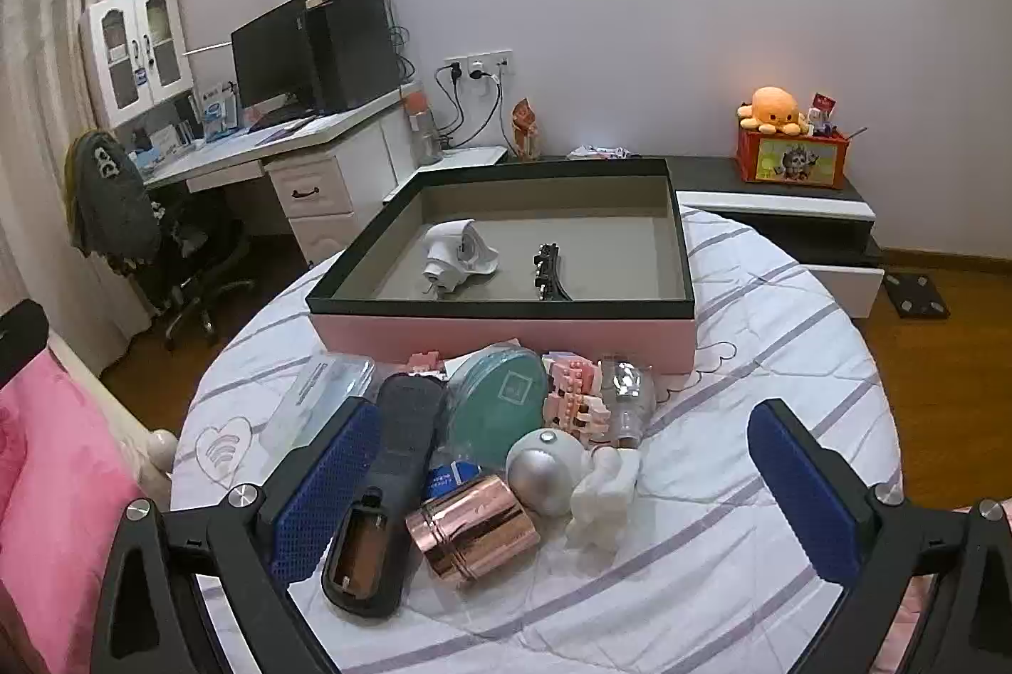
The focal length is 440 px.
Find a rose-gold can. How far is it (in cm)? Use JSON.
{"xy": [473, 528], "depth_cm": 17.1}
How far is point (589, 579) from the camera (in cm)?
17.3
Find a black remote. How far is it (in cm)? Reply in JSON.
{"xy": [385, 497], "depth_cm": 19.5}
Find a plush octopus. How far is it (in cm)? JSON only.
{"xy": [774, 107], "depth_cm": 105.7}
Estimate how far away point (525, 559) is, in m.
0.186
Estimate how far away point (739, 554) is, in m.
0.171
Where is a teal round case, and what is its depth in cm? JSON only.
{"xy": [498, 403], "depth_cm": 22.4}
